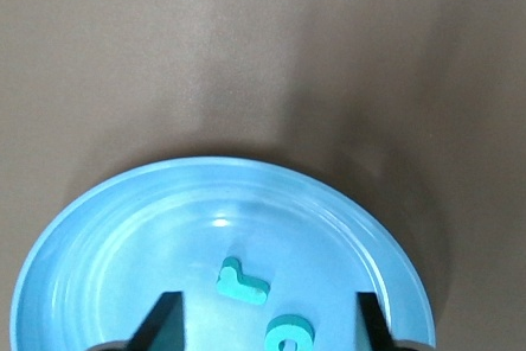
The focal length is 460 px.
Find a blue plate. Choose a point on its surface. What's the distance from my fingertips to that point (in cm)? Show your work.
Where the fingertips would meet: pixel (268, 313), depth ≈ 16.4 cm
Blue plate: pixel (268, 253), depth ≈ 21.6 cm
Ahead = object depth - fingertip depth = 21.6 - 16.4 = 5.2 cm
Right of the fingertips ≈ -0.3 cm
Down from the fingertips ≈ -0.9 cm
Distance = √(ahead² + right² + down²) = √(5.2² + (-0.3)² + (-0.9)²) = 5.3 cm
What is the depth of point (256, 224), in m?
0.21
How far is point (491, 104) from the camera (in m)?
0.20
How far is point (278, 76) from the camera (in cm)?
20.0
